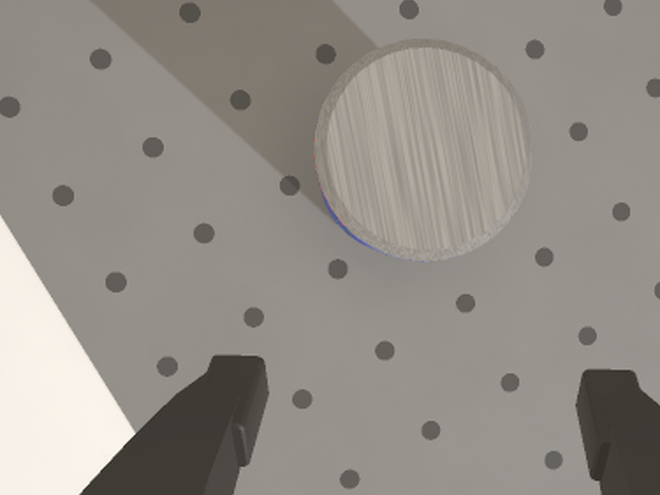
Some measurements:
further back: the can at (423, 150) or the surface at (222, 129): The surface at (222, 129)
the surface at (467, 367) depth estimate: 14 in
distance from camera to the surface at (511, 488): 14 in
